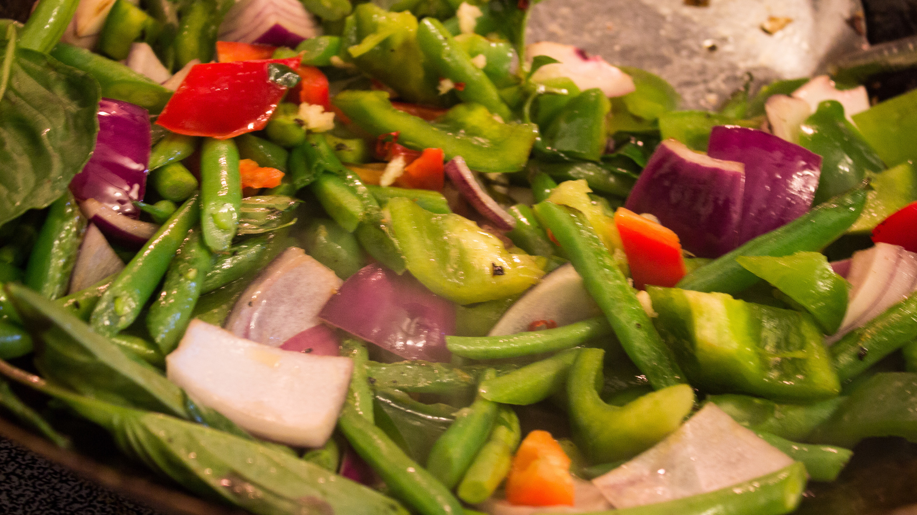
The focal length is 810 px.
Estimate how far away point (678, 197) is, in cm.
21.5
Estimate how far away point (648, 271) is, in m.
0.206
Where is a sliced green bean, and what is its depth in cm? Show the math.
Position in the image: (143, 273)
Edge pixels: (98, 332), (196, 196)
Size in pixels = √((196 − 98)² + (332 − 196)²) = 168 px
True size ≈ 3.7 cm
Distance = focal length × true size / size in pixels = 810 × 3.7 / 168 = 17.8 cm
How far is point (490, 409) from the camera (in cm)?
17.6
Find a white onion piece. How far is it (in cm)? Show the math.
Position in the image: (691, 462)
Edge pixels: (600, 489), (766, 442)
Size in pixels = √((766 − 600)² + (489 − 442)²) = 173 px
True size ≈ 3.5 cm
Distance = focal length × true size / size in pixels = 810 × 3.5 / 173 = 16.4 cm
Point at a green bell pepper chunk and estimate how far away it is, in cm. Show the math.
Position in the image: (446, 133)
Edge pixels: (335, 102), (529, 151)
Size in pixels = √((529 − 335)² + (151 − 102)²) = 200 px
True size ≈ 5.7 cm
Distance = focal length × true size / size in pixels = 810 × 5.7 / 200 = 23.1 cm
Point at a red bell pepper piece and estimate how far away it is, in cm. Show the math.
Position in the image: (225, 99)
Edge pixels: (157, 122), (298, 67)
Size in pixels = √((298 − 157)² + (122 − 67)²) = 151 px
True size ≈ 3.9 cm
Distance = focal length × true size / size in pixels = 810 × 3.9 / 151 = 20.9 cm
